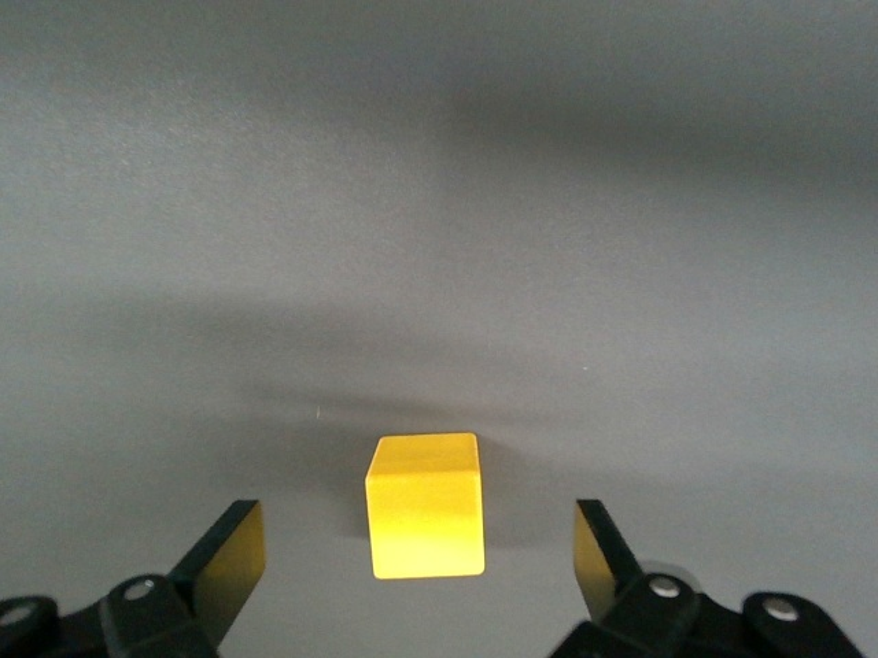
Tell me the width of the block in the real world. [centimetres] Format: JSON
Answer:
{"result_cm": 5}
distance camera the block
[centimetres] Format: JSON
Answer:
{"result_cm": 23}
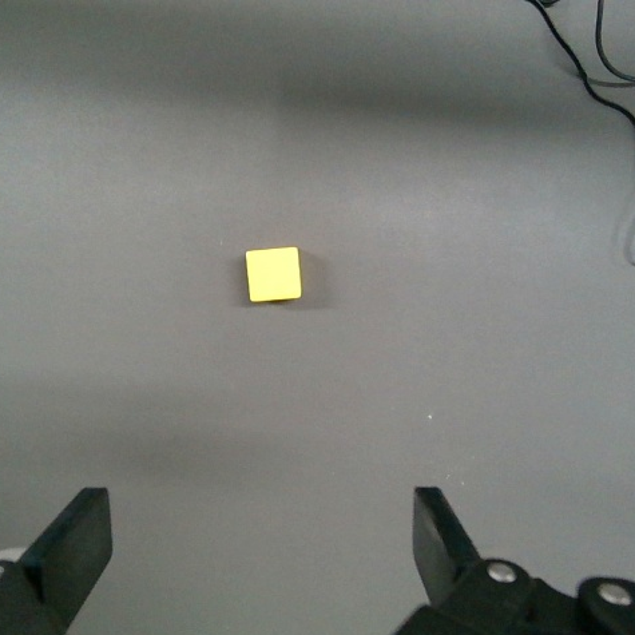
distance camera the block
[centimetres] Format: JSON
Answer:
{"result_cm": 51}
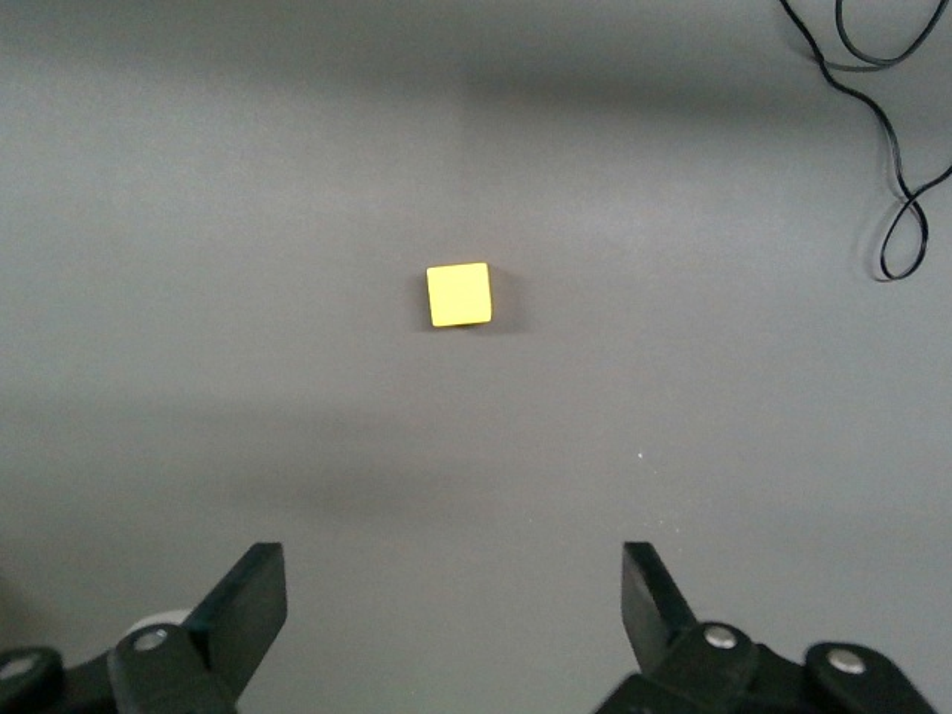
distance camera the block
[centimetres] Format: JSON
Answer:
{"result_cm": 49}
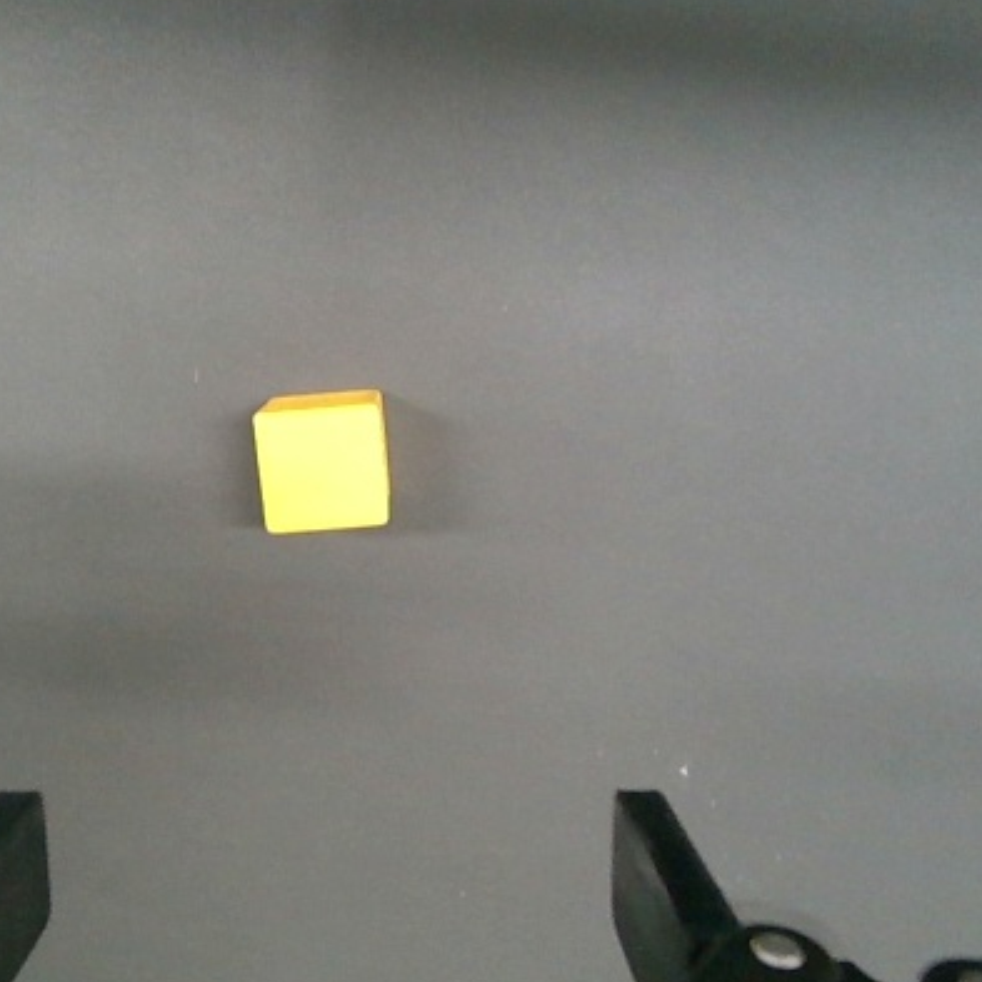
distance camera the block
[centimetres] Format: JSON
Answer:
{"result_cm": 38}
